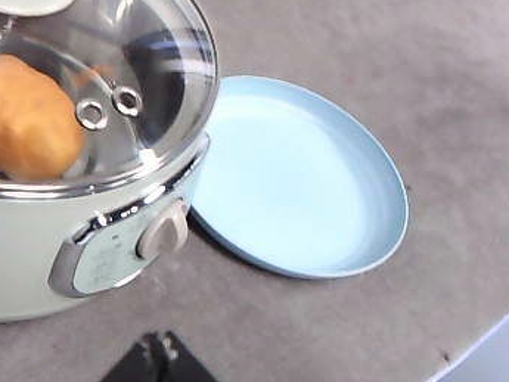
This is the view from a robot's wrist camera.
1. To centre the potato at pixel (2, 108) in the photo, should the potato at pixel (2, 108) be slid left or right, as seen from the camera?
A. right
B. left
A. right
2. In a 180-degree rotated copy of this photo, is the gripper to the right of the potato at pixel (2, 108)?
A. no
B. yes
A. no
